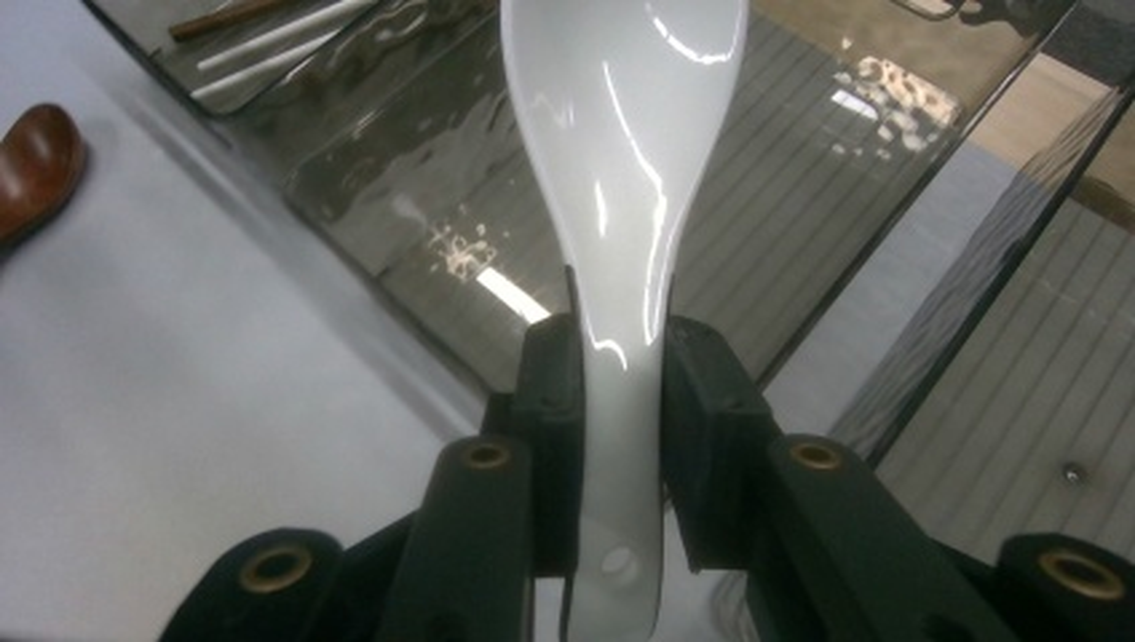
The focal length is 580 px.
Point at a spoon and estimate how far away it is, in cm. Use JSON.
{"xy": [41, 145], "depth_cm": 26.7}
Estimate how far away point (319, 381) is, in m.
0.241
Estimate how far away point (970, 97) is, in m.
0.269
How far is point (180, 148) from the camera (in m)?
0.286
